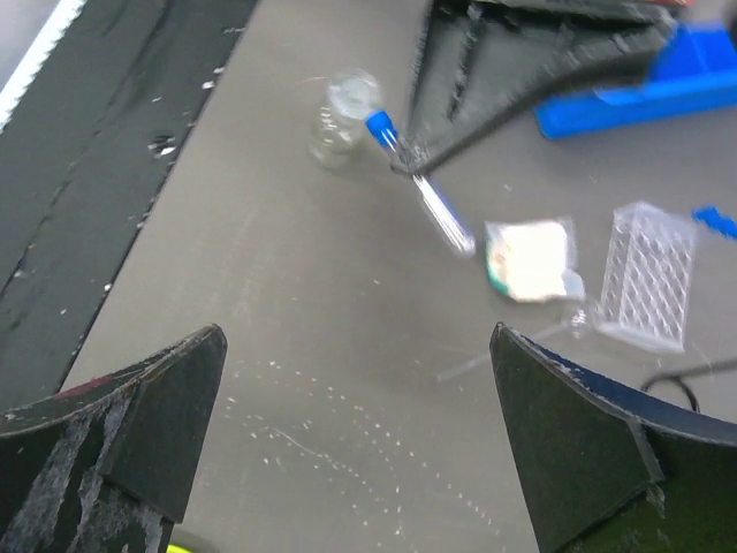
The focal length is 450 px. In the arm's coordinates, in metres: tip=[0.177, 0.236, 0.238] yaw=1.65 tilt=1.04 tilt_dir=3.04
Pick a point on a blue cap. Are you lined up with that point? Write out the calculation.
Blue cap: at (380, 126)
Going straight down, the gripper lands at: (278, 344)
Error right in the image ≈ 0.030 m
Error up in the image ≈ 0.112 m
Image right, in the arm's axes = (cos(yaw), sin(yaw)) = (cos(1.65), sin(1.65)) = (-0.079, 0.997)
Image up, in the arm's axes = (-sin(yaw), cos(yaw)) = (-0.997, -0.079)
Move = error right × image right + error up × image up = 0.030 × (-0.079, 0.997) + 0.112 × (-0.997, -0.079) = (-0.114, 0.021) m
New position = tip + move = (0.177, 0.236) + (-0.114, 0.021) = (0.063, 0.257) m
Distance to move = √((-0.114)² + 0.021²) = 0.116 m
Lined up (within 0.02 m)? 0.116 ≥ 0.02, so no
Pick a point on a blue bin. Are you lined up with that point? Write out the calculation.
Blue bin: at (671, 92)
Going straight down, the gripper lands at: (278, 344)
Error right in the image ≈ 0.342 m
Error up in the image ≈ 0.232 m
Image right, in the arm's axes = (cos(yaw), sin(yaw)) = (cos(1.65), sin(1.65)) = (-0.079, 0.997)
Image up, in the arm's axes = (-sin(yaw), cos(yaw)) = (-0.997, -0.079)
Move = error right × image right + error up × image up = 0.342 × (-0.079, 0.997) + 0.232 × (-0.997, -0.079) = (-0.258, 0.323) m
New position = tip + move = (0.177, 0.236) + (-0.258, 0.323) = (-0.081, 0.559) m
Distance to move = √((-0.258)² + 0.323²) = 0.413 m
Lined up (within 0.02 m)? 0.413 ≥ 0.02, so no
